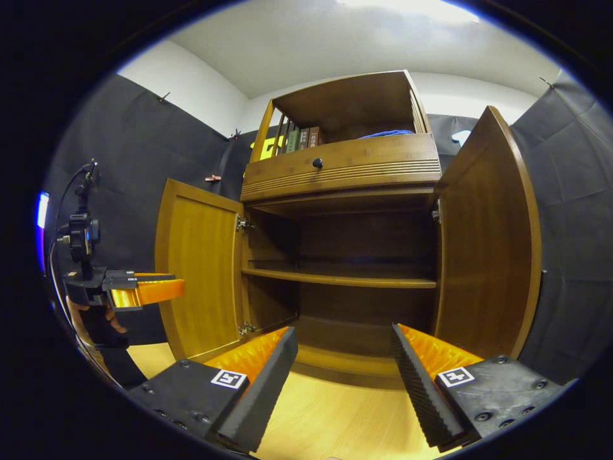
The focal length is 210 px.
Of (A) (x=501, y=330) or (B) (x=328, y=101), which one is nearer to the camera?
(A) (x=501, y=330)

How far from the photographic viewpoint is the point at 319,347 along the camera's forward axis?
0.60 metres

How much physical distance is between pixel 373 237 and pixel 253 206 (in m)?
0.46

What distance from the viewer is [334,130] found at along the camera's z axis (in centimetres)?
93.7

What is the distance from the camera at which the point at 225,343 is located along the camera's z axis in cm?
48.7

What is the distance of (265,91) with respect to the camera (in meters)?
1.92

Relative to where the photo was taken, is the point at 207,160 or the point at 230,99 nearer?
the point at 207,160

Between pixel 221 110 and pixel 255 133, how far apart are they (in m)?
0.94

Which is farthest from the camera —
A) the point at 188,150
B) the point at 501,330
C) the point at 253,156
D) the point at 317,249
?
the point at 188,150

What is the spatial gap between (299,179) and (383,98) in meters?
0.59

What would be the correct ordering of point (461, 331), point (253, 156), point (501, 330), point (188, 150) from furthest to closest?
point (188, 150)
point (253, 156)
point (461, 331)
point (501, 330)

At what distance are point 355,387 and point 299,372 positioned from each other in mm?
197

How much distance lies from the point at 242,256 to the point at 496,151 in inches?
24.86

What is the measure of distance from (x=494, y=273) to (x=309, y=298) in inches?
31.74

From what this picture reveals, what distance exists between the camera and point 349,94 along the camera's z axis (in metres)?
0.67

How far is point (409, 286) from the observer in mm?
378

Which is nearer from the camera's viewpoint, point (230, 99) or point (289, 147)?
point (289, 147)

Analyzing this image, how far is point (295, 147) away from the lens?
0.86 meters

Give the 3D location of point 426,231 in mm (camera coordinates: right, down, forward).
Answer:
(452, 5, 679)

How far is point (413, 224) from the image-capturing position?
70.4 centimetres

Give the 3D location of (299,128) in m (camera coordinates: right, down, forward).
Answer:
(-0.060, -0.601, 0.962)

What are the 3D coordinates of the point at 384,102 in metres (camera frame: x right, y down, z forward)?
(0.299, -0.625, 0.671)

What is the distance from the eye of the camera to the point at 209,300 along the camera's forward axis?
0.48 metres
